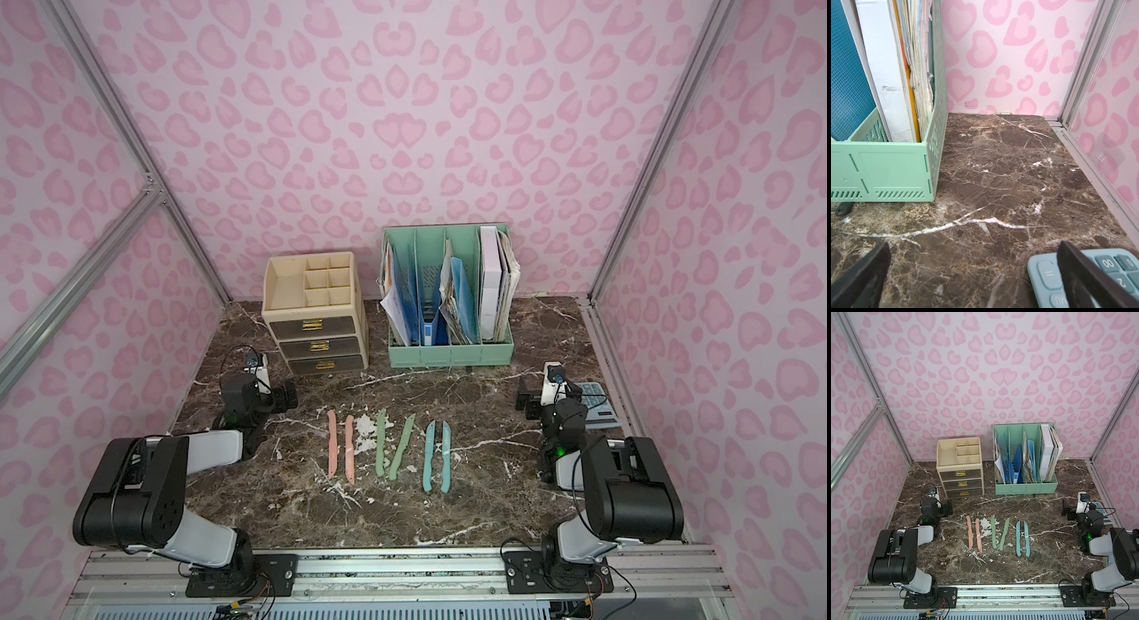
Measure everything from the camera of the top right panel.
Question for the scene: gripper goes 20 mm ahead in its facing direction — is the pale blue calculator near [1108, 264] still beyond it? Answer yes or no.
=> Yes
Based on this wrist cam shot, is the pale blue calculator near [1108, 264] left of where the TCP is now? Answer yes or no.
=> No
